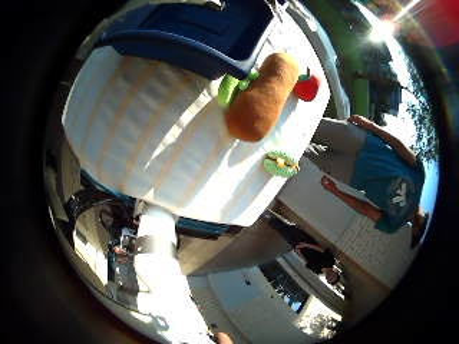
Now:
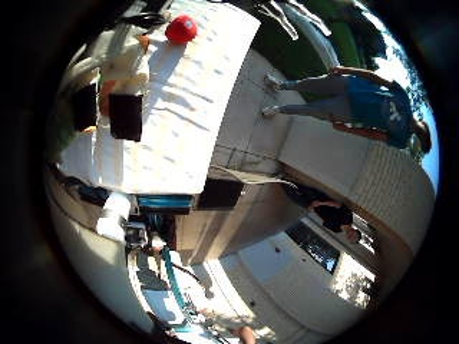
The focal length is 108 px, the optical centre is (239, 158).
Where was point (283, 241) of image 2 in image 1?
[254, 275]
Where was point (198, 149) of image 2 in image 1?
[271, 191]
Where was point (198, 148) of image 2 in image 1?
[271, 190]
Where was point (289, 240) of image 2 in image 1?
[260, 275]
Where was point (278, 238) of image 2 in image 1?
[251, 272]
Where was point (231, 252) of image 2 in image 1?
[201, 274]
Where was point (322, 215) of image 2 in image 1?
[306, 256]
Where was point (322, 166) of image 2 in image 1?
[317, 213]
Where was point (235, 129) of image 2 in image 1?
hidden
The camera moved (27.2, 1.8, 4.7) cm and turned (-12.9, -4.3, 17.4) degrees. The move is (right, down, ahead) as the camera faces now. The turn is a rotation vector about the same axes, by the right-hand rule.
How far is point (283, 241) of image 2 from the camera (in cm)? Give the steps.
In image 1: (254, 275)
Lens distortion: too large to triangulate
Estimated depth ≈ 312.9 cm
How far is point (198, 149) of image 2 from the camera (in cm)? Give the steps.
In image 1: (271, 191)
Lens distortion: small
Corrected for the turn = (271, 191) rotated by (12.9, 4.3, -17.4) degrees = (284, 155)
Disparity in x = 284 - 198 = 86 px
Pixels from centre = 284 - 239 = 45 px
Depth = (focal length × move right - pixels from centre × move ahead) / disparity = (108 × 27.2 - 45 × 4.7) / 86 = (2937.6 - 211.5) / 86 = 2726.1 / 86 = 31.7 cm
